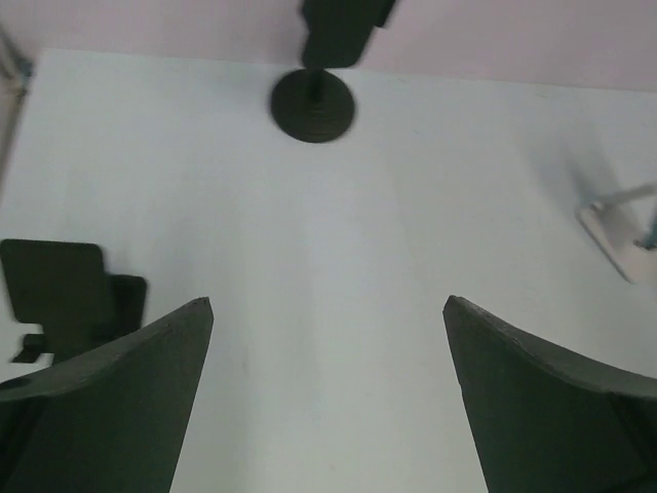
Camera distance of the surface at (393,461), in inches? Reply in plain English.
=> The range from the camera to the surface at (393,461) is 14.8 inches.
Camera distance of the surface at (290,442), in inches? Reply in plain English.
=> The range from the camera to the surface at (290,442) is 14.5 inches.
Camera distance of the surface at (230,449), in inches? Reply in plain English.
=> The range from the camera to the surface at (230,449) is 14.0 inches.
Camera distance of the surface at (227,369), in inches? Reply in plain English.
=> The range from the camera to the surface at (227,369) is 15.0 inches.
